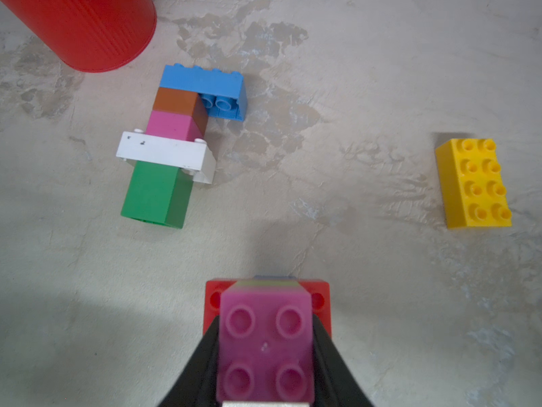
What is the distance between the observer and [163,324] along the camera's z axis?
0.17m

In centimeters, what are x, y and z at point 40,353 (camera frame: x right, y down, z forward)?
(-17.2, 10.4, 16.7)

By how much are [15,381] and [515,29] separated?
1.721 feet

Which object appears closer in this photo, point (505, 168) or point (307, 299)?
point (307, 299)

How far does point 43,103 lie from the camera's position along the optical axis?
0.698ft

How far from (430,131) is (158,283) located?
0.854 feet

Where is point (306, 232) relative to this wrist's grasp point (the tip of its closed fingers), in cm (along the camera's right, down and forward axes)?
(3.0, -2.8, 9.2)

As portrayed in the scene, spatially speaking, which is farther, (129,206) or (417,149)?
(417,149)

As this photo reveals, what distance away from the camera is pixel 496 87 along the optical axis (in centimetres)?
21.7

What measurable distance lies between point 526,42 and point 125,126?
0.40m

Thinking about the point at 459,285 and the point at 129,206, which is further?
the point at 459,285

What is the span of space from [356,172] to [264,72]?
4.91 inches

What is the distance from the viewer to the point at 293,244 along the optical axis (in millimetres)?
186

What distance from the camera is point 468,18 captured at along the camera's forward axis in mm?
237

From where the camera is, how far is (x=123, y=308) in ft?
0.57

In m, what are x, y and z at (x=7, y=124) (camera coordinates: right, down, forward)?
(-0.247, -0.069, 0.208)

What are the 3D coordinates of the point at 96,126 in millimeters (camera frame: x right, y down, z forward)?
(-162, -66, 207)

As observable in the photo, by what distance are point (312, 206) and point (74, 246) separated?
19.8 centimetres

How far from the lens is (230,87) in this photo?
0.582 feet

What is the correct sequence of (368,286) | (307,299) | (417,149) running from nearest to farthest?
1. (307,299)
2. (368,286)
3. (417,149)

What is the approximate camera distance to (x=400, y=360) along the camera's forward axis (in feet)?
0.56

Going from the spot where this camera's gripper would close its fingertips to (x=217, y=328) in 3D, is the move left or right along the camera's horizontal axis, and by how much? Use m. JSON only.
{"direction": "left", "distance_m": 0.017}

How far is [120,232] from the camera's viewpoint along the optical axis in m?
0.19

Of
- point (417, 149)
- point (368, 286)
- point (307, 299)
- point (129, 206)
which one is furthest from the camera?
point (417, 149)

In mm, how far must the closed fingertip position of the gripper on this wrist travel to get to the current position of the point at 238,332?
27

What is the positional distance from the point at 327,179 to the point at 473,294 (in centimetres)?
13.7

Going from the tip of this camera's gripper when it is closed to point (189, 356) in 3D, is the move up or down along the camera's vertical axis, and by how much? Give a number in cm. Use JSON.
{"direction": "down", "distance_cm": 5.5}
